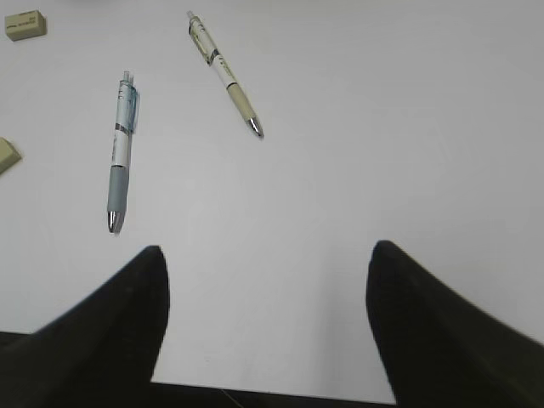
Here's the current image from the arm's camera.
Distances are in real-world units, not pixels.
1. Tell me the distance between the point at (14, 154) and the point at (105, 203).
0.089 m
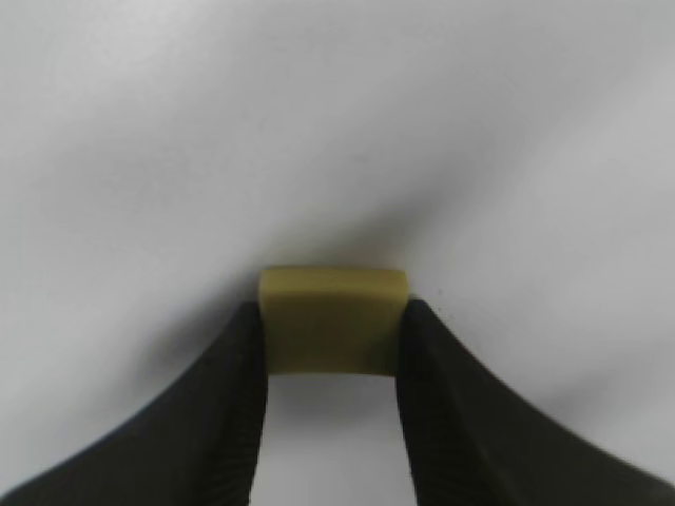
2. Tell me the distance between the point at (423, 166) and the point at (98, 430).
0.104 m
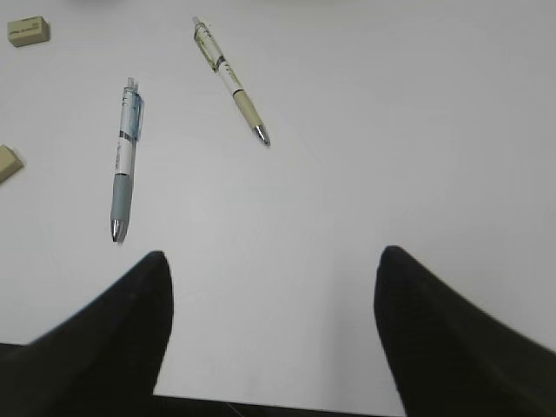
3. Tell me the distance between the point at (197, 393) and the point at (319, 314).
0.099 m
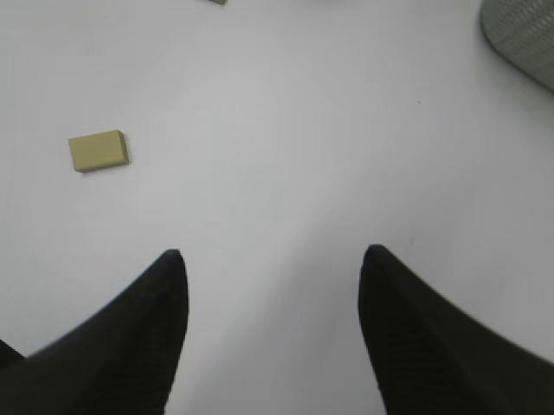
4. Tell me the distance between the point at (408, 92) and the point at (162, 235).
0.193 m
